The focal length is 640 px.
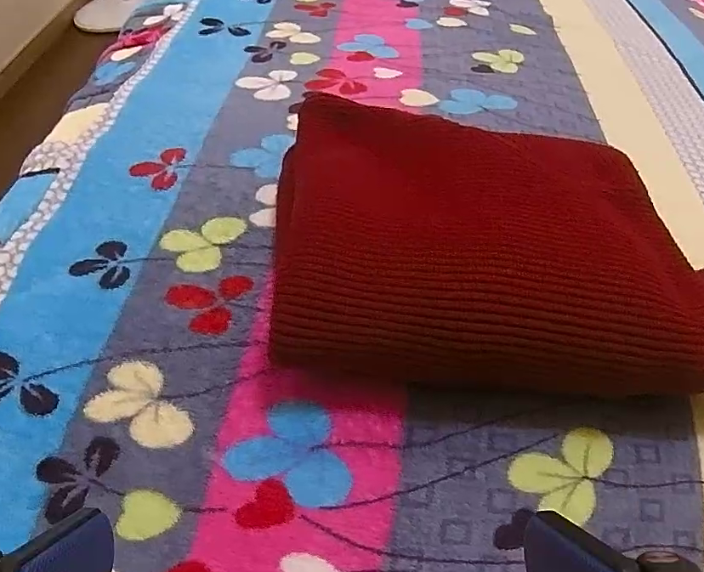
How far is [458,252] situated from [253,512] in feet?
0.640

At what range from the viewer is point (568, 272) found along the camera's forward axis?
1.213 feet

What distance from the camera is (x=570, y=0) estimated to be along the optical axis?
3.217 ft

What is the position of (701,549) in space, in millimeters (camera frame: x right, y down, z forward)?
(226, 160, 334)

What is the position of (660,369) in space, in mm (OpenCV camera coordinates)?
(191, 47, 356)

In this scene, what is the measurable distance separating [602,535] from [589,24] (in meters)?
0.837

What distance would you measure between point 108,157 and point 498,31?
570 mm

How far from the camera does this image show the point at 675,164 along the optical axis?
63.0cm

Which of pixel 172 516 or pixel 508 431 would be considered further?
pixel 508 431

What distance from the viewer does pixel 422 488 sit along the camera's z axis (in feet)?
1.177

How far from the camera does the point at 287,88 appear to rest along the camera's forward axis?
2.242 ft

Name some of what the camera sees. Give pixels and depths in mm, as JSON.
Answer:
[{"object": "flower-striped fleece blanket", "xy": [306, 560], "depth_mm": 328}, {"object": "dark red ribbed knit garment", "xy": [477, 254], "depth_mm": 374}]

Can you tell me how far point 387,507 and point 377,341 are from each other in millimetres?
97

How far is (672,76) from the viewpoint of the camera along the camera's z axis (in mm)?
808

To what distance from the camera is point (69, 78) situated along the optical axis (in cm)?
167.5

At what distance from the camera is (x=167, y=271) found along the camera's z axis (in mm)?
468

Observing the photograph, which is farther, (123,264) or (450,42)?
(450,42)
